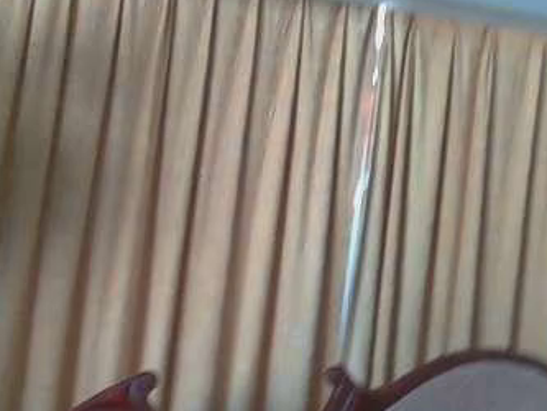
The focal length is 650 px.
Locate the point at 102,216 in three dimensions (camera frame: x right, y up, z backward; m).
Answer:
(-0.635, -0.040, -2.376)

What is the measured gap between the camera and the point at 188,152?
2.462 metres

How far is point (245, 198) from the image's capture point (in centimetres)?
247.1

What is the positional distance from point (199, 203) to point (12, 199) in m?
0.686

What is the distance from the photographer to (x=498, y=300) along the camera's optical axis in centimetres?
262.9

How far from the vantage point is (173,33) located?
2.526m

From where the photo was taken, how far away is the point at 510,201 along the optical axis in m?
2.703

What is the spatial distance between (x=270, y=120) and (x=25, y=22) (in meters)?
0.982

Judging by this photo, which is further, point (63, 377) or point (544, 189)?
point (544, 189)

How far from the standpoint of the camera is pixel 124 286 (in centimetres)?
234.6

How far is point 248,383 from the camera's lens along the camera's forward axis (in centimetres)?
237.2

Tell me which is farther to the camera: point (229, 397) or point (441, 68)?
point (441, 68)

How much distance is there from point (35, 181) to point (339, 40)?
4.219 ft

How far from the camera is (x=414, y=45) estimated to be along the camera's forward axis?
2.721m

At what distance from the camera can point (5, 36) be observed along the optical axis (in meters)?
2.403

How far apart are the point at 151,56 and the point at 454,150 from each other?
1246 millimetres

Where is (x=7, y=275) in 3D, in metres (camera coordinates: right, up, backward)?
(-0.971, -0.252, -2.285)

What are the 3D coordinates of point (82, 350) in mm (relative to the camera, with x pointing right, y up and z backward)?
(-701, -533, -2297)

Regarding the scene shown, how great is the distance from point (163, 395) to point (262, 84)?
123.3cm

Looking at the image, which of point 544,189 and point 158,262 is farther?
point 544,189

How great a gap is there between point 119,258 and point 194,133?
0.550m
